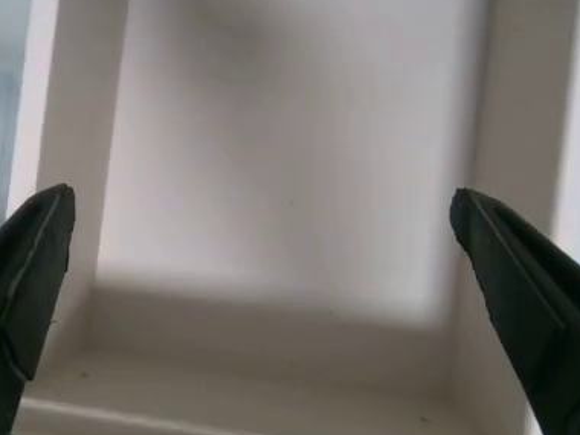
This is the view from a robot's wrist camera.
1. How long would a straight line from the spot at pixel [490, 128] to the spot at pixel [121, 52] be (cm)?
31 cm.
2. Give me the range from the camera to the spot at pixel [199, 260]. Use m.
0.44 m.
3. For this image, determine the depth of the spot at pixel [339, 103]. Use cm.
43 cm.
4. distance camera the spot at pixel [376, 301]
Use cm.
45 cm.
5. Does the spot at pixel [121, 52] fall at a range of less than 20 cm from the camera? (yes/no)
No.
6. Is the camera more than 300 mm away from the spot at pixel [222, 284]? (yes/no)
Yes.
